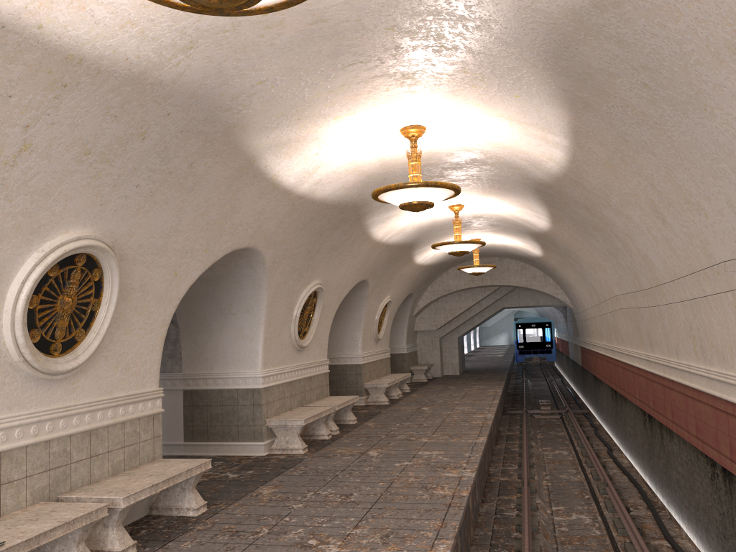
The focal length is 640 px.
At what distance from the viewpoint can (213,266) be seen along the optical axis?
8866 millimetres

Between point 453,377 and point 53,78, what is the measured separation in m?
19.6

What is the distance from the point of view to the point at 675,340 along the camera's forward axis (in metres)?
7.65

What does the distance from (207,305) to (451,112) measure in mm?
4797

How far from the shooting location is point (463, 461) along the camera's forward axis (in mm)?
8277

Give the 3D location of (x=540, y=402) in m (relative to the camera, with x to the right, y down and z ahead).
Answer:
(5.63, 4.14, 20.78)

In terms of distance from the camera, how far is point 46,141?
4314mm

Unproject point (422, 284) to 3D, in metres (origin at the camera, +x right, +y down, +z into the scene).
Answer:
(1.75, 0.26, 20.24)

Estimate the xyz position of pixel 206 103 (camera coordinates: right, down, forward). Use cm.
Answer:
(-132, -140, 519)

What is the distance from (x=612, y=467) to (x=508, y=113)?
8.44 meters

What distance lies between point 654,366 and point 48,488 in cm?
773

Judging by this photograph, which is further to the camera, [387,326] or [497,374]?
[497,374]

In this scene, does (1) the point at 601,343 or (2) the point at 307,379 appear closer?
(2) the point at 307,379

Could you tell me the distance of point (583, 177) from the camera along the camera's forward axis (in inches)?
284

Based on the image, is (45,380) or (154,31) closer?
(154,31)

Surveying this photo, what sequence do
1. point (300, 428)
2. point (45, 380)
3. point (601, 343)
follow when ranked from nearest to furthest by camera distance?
point (45, 380), point (300, 428), point (601, 343)

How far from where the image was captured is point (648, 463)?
34.9 ft

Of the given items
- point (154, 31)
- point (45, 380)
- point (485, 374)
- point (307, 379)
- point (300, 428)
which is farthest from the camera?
point (485, 374)

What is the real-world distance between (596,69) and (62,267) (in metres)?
4.64

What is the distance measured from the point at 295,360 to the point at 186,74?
6791mm

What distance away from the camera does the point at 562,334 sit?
30.3 meters

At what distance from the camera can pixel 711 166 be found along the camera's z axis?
14.2 ft

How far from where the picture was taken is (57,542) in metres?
4.76
